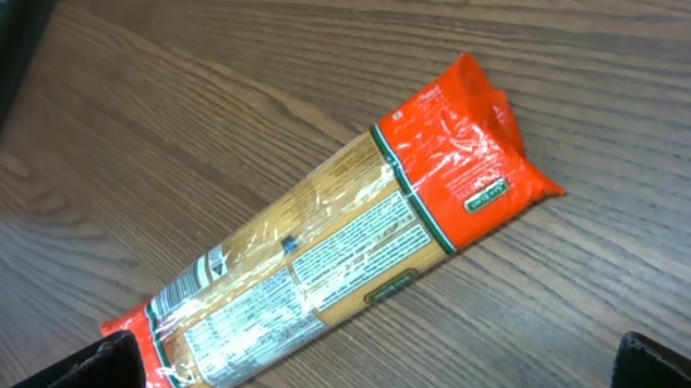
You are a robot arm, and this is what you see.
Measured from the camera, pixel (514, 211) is 24.7cm away.
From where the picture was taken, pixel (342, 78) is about 33.5cm away.
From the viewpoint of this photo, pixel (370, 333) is 28.2cm away.
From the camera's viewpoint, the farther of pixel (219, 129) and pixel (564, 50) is pixel (219, 129).
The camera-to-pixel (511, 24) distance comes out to 28.5cm.
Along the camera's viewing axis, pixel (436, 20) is 31.1cm out.
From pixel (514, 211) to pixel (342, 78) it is 15.4cm.
